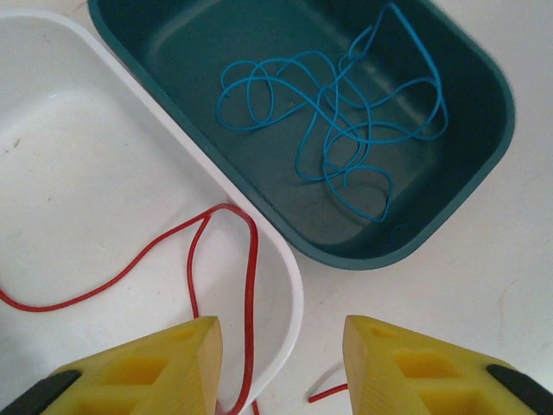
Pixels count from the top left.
Prompt: What's the depth of the teal bin at (471, 185) in this frame? Answer in cm. Format: JSON
Response: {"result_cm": 18.2}

Prompt: Pixel (492, 138) further away than the white bin at (87, 156)? Format: JSON
Response: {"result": false}

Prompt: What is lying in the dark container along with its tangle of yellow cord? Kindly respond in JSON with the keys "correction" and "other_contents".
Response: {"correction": "The tangled cord in the dark container is blue, not yellow.", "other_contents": []}

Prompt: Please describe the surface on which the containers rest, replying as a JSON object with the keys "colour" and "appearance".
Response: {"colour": "whitish", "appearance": "pale, plain and mostly smooth"}

Prompt: Please report the distance between the lens and pixel (219, 125). Answer in cm. Format: JSON
Response: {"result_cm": 24.4}

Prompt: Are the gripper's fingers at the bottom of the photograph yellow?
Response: Yes, the gripper's fingers are yellow.

Prompt: Estimate how far from the lens pixel (127, 43) is. Answer in cm. Format: JSON
Response: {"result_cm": 22.2}

